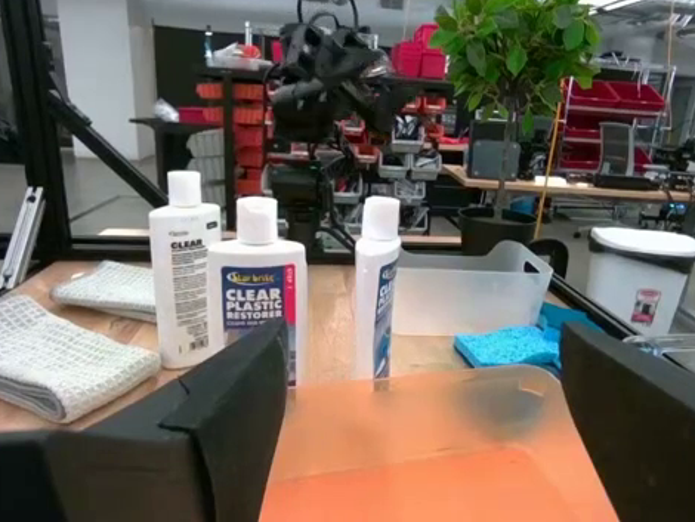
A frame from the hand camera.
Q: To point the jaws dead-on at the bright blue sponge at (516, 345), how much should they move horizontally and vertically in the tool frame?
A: right 129 mm and down 201 mm
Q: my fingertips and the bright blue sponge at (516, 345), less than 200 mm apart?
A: no
